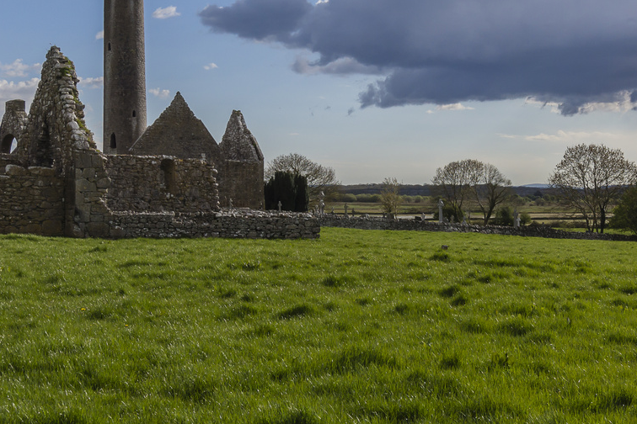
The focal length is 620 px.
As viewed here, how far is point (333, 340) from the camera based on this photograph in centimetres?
852

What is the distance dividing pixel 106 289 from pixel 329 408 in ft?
26.7

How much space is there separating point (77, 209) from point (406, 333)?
67.1 feet

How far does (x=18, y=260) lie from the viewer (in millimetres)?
16553

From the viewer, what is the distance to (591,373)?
6.70m

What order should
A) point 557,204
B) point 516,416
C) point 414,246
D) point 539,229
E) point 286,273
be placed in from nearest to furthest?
point 516,416
point 286,273
point 414,246
point 539,229
point 557,204

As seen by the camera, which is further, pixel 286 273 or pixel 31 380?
pixel 286 273

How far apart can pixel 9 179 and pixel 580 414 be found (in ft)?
84.0

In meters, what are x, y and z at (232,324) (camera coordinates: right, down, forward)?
(-1.22, 1.67, 9.76)

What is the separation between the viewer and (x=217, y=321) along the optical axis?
1006cm

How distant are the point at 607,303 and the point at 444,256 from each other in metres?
7.52

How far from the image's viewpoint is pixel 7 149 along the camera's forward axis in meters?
51.0

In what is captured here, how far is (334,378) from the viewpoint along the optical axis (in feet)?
22.5

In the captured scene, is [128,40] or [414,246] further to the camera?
[128,40]

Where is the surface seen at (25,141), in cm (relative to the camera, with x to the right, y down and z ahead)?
(-1285, -324, 2995)

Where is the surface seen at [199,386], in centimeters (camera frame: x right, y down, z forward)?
(-119, 181, 689)

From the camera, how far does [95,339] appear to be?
29.3ft

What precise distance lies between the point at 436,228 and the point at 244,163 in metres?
16.2

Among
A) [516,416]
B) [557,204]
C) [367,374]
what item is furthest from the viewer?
[557,204]

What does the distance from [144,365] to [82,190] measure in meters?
19.8

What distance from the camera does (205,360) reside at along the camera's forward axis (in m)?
7.79

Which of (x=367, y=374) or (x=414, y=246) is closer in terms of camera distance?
(x=367, y=374)

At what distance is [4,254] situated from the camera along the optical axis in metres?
17.8
